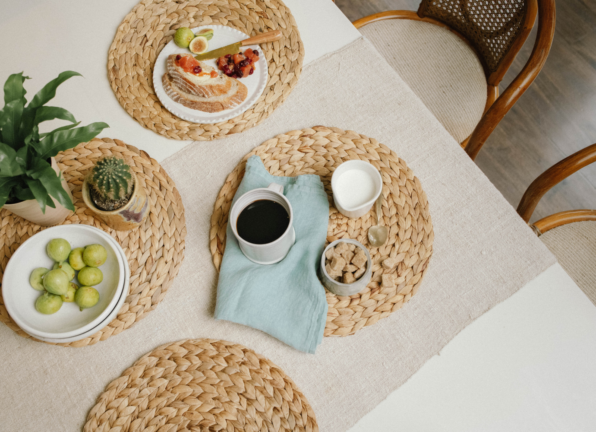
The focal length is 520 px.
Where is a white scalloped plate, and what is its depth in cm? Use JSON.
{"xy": [214, 44], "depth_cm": 101.1}
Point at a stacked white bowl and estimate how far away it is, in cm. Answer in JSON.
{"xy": [68, 312], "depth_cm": 81.2}
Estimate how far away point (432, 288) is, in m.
0.885
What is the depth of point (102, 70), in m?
1.012
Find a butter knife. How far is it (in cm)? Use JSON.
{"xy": [241, 43], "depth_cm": 98.6}
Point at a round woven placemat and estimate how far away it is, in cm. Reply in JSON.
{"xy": [395, 217], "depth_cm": 90.0}
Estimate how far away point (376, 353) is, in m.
0.856
